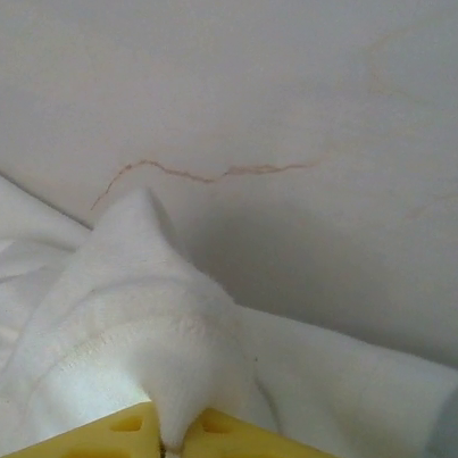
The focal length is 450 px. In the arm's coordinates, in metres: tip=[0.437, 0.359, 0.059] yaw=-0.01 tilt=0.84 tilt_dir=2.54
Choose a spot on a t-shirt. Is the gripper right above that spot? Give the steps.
T-shirt: pixel (91, 321)
Spot straight below the gripper: (262, 385)
Gap right in the picture: about -0.020 m
Gap up in the picture: about 0.020 m
Picture right, in the arm's axes = (cos(yaw), sin(yaw)) = (cos(-0.01), sin(-0.01)) = (1.000, -0.010)
Picture up, in the arm's axes = (-sin(yaw), cos(yaw)) = (0.010, 1.000)
Move = gap right * picture right + gap up * picture up = -0.020 * (1.000, -0.010) + 0.020 * (0.010, 1.000) = (-0.020, 0.020) m
Target = tip + move = (0.437, 0.359) + (-0.020, 0.020) = (0.417, 0.379) m
Distance to move = sqrt((-0.020)^2 + 0.020^2) = 0.028 m
Lined up (within 0.02 m)? 0.028 >= 0.02, so no
